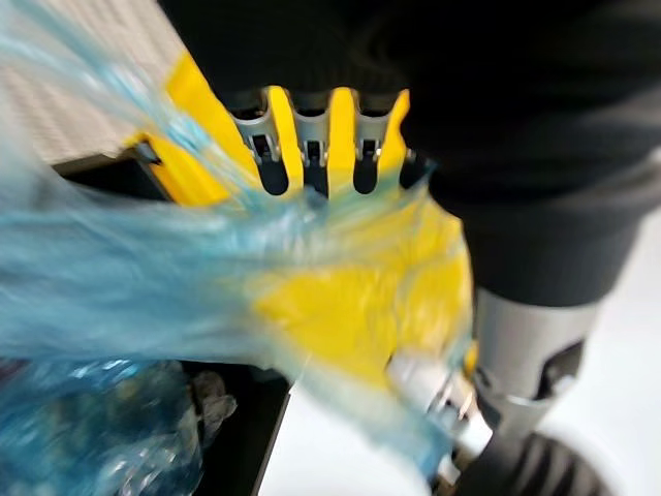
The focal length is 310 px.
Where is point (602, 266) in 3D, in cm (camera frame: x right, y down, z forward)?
(6.4, 0.2, 7.6)

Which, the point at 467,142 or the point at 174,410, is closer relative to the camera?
the point at 467,142

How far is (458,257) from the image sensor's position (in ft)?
0.957

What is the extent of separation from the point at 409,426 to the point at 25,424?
0.949 feet

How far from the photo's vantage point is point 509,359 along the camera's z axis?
0.101 meters

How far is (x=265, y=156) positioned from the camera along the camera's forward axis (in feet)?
0.466

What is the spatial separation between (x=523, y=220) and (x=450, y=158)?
0.024 m

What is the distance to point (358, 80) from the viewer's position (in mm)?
70

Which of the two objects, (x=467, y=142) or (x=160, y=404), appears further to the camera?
(x=160, y=404)

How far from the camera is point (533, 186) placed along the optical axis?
6.3 cm

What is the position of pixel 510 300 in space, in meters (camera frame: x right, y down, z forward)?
(0.049, 0.012, 0.090)

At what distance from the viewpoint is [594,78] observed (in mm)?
44

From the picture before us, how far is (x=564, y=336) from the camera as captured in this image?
0.300 feet

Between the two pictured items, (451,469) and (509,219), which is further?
(451,469)

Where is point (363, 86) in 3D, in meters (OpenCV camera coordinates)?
(0.005, -0.040, 0.073)

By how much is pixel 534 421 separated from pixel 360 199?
164 mm

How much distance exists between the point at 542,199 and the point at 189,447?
0.386 metres

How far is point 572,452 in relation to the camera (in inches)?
4.52

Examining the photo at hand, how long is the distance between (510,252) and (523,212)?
0.014m

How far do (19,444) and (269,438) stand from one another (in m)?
0.204

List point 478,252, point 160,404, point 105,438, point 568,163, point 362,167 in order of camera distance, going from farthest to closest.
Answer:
point 160,404, point 105,438, point 362,167, point 478,252, point 568,163

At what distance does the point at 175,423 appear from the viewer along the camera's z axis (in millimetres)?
319

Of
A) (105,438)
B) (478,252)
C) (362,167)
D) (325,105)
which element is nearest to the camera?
(478,252)
